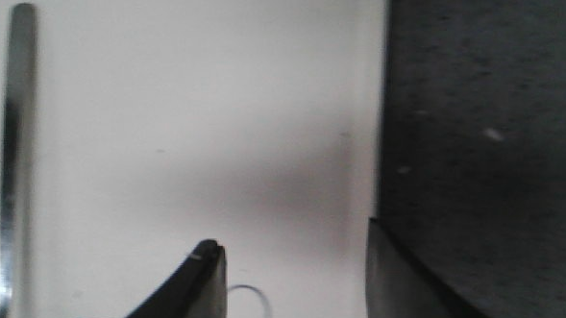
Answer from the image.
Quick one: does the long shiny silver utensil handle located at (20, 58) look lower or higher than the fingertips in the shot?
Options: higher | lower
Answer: higher
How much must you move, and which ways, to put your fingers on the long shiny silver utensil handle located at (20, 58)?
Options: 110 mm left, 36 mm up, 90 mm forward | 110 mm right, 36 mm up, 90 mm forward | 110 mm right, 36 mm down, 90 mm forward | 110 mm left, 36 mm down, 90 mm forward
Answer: 110 mm left, 36 mm up, 90 mm forward
